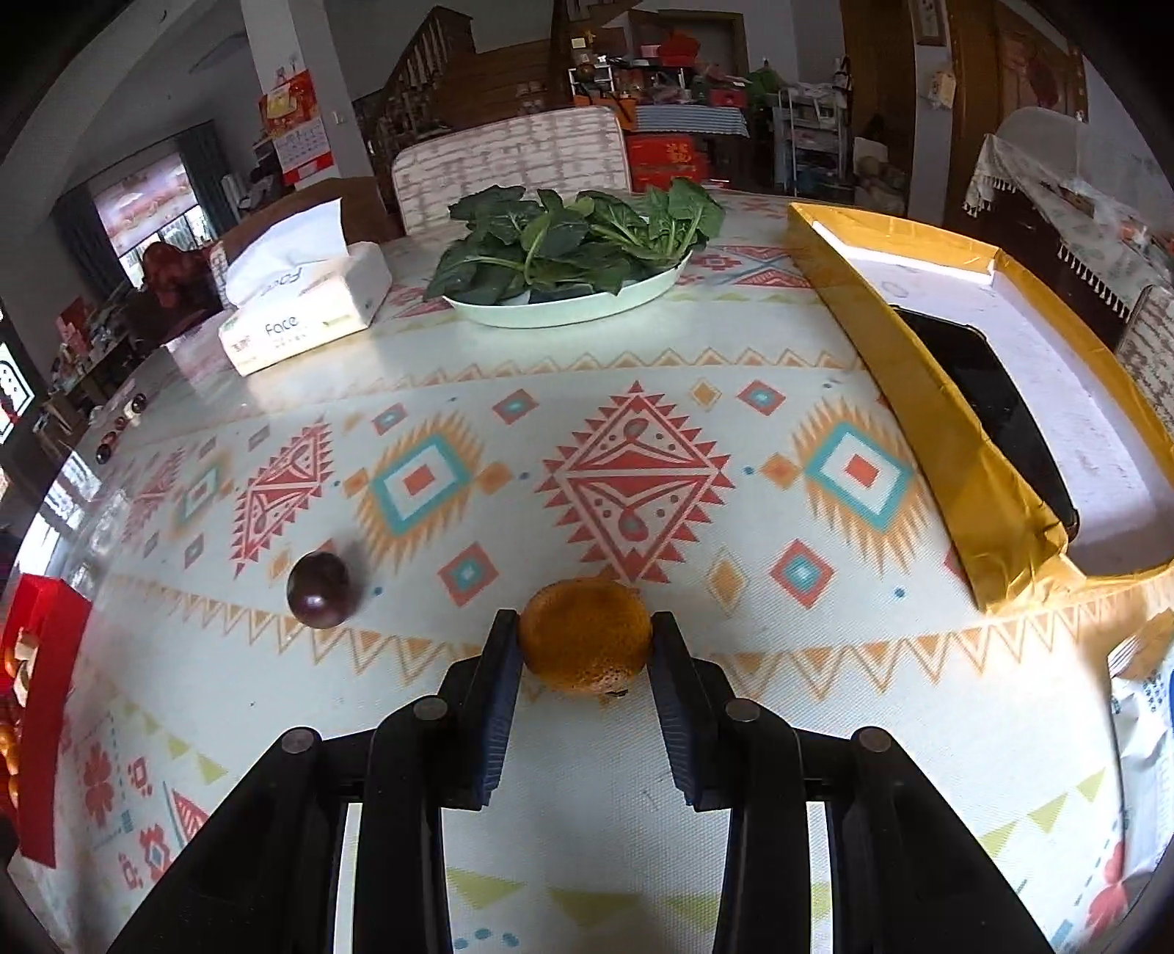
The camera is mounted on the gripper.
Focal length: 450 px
If the yellow-rimmed cardboard tray seen at (x=947, y=412) were pushed directly away from the centre of the photo, which way would it move in the image, right or left? -> right
In a horizontally mirrored copy of this shot, the orange mandarin seen at (x=583, y=646) sits on which side of the dark round plum seen at (x=319, y=589), right or left? -> left
